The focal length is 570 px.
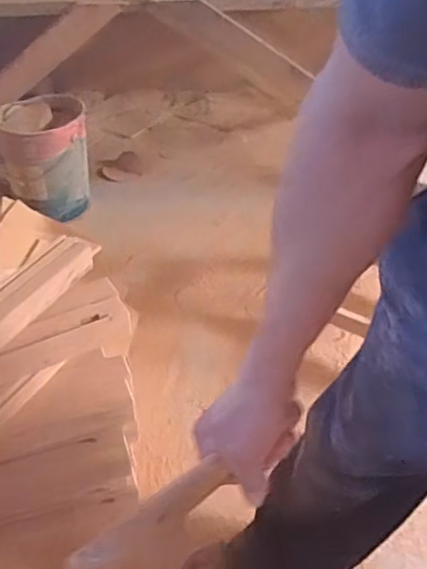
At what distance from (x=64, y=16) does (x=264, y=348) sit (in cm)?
142.8

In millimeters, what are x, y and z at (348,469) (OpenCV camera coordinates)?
(149, 216, 727)

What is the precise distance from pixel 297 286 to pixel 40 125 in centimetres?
154.9

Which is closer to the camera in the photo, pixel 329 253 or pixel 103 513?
pixel 329 253

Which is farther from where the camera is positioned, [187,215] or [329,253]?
[187,215]

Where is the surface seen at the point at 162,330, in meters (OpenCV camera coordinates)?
(-0.147, 0.118, 1.508)

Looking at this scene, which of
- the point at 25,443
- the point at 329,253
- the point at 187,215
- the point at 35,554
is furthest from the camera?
the point at 187,215

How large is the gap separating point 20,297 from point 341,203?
69.2cm

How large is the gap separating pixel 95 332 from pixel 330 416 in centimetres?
40.9

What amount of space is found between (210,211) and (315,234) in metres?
1.542

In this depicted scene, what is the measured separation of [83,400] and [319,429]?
41.4 centimetres

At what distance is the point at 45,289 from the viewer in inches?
39.00

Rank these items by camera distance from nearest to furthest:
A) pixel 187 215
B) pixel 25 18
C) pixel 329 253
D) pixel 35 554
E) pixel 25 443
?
1. pixel 329 253
2. pixel 25 443
3. pixel 35 554
4. pixel 25 18
5. pixel 187 215

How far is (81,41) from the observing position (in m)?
1.616

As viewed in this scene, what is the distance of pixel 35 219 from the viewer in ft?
4.733

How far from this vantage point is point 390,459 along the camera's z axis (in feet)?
2.212

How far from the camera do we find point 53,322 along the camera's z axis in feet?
3.125

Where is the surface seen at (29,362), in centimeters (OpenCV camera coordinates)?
(-31.4, 13.1, 92.0)

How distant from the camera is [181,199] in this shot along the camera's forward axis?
2.014 m

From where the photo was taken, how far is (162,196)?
2.023 meters

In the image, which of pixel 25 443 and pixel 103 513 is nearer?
pixel 25 443

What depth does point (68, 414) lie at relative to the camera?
0.948 m

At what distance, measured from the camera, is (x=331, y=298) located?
46.7 centimetres
